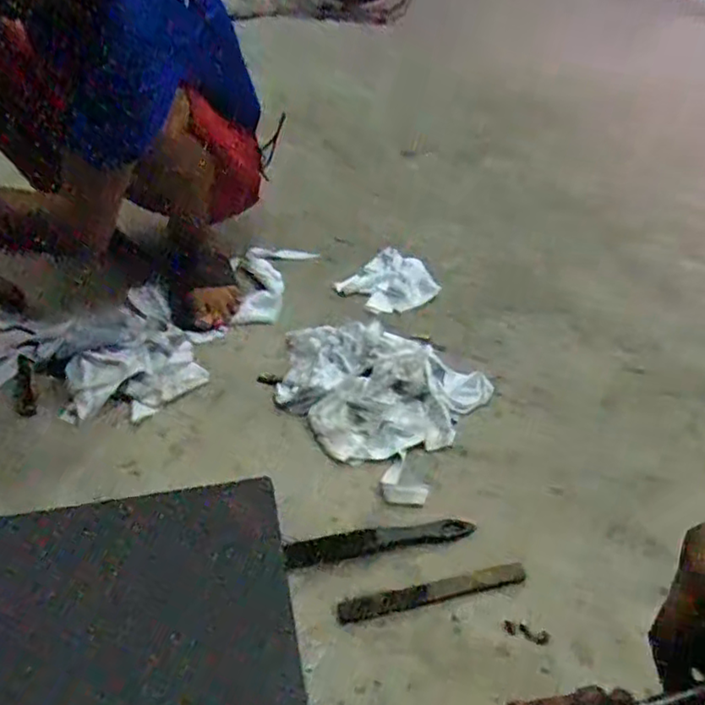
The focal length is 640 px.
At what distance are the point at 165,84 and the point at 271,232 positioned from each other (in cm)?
42.5

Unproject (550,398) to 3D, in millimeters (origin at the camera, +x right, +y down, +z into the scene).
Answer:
(338, 79, 1093)

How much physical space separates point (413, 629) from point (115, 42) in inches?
39.56

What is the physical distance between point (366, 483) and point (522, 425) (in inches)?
11.25

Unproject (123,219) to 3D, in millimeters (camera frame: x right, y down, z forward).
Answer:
(-440, -256, 1234)

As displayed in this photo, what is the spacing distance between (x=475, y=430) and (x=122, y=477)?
540 mm

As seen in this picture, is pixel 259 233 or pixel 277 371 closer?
pixel 277 371

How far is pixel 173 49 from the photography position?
104.9 cm

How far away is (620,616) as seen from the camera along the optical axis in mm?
773

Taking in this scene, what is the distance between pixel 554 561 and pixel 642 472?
23.5 cm

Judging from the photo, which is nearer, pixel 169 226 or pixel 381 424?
pixel 381 424

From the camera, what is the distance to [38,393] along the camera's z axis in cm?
104.6

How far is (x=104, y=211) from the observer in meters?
1.23

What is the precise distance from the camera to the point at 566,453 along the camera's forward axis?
3.250ft

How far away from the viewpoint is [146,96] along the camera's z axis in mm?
1124

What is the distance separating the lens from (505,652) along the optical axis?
742 millimetres

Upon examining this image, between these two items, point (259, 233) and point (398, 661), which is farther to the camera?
point (259, 233)

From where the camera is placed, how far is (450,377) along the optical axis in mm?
1069

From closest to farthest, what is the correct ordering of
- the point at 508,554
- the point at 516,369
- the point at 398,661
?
the point at 398,661, the point at 508,554, the point at 516,369

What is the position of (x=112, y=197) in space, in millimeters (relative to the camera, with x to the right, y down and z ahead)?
(-455, -294, 1214)

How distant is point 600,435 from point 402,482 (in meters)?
0.35

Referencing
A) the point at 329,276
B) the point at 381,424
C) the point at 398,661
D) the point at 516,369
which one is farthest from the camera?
the point at 329,276

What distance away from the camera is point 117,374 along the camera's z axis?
3.341 ft
